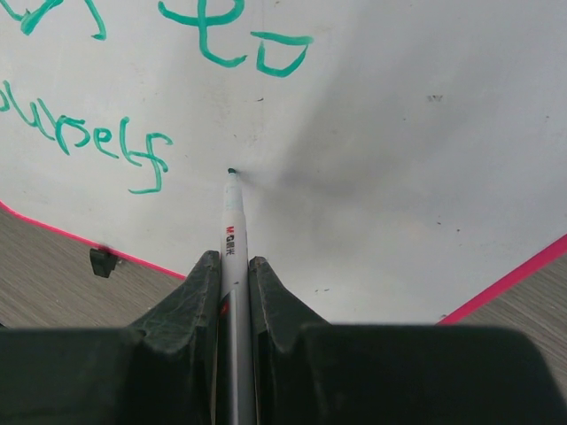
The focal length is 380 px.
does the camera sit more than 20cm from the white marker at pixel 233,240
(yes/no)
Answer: No
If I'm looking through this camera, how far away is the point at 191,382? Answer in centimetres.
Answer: It's 6.1cm away.
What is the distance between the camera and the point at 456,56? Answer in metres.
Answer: It's 0.114m away.
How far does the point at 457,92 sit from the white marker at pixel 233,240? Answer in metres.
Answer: Around 0.086m.
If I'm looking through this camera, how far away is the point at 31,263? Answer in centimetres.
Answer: It's about 33.8cm away.
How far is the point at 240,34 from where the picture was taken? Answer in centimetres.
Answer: It's roughly 12.5cm from the lens.
